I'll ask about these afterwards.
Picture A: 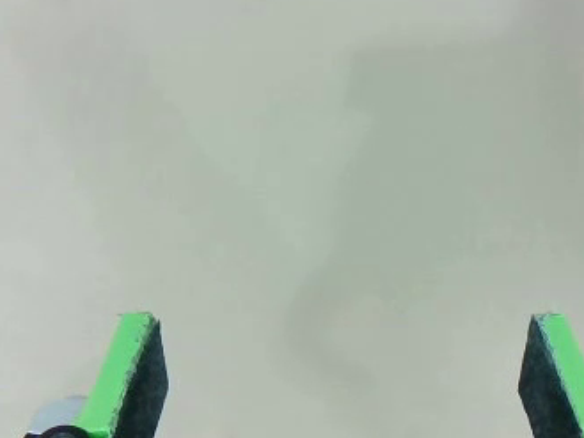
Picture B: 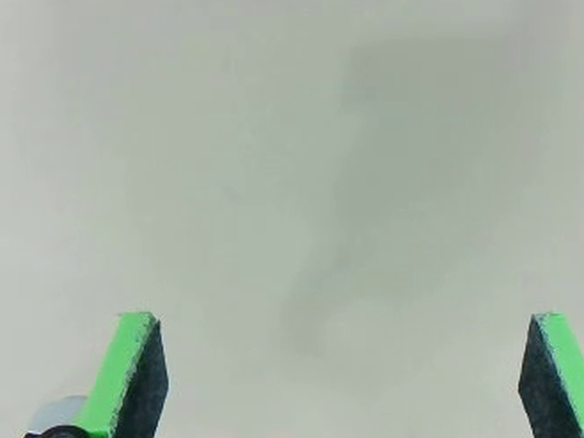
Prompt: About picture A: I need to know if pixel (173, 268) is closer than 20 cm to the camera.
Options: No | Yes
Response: No

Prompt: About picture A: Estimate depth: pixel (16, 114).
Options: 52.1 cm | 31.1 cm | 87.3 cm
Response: 31.1 cm

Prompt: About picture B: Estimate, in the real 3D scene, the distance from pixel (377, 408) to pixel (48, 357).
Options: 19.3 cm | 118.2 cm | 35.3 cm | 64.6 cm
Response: 19.3 cm

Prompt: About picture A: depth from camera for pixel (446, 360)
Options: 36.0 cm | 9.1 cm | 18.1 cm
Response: 36.0 cm

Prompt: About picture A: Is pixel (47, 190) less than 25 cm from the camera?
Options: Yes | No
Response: No

